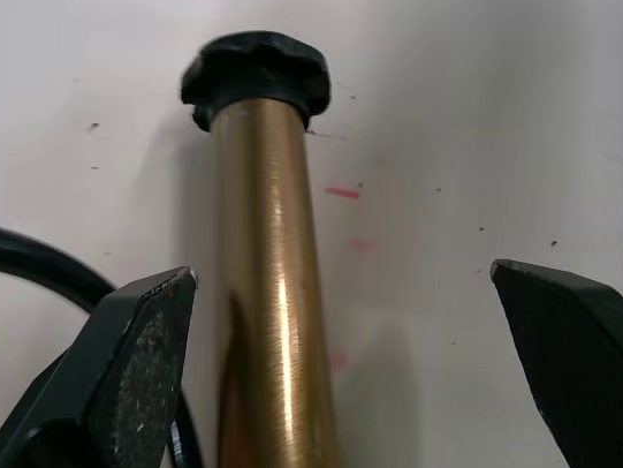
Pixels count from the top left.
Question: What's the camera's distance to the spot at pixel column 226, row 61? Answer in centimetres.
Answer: 13.6

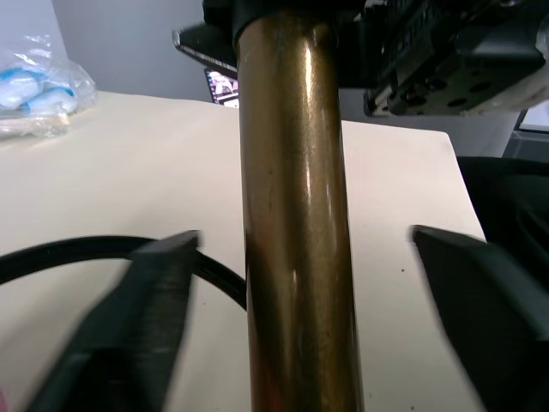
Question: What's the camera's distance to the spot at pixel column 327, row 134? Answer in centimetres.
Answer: 9.0

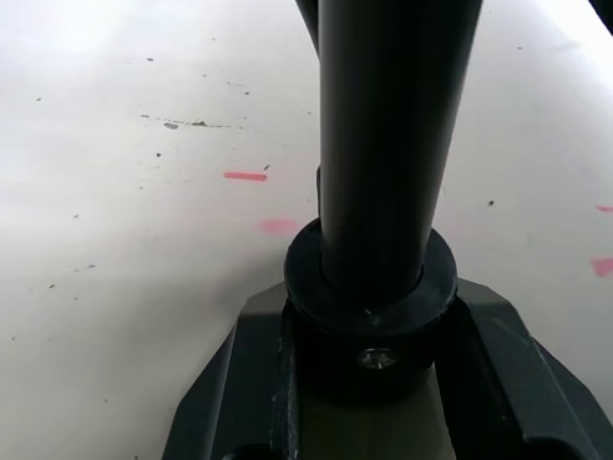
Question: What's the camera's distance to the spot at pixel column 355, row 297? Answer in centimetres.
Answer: 7.3

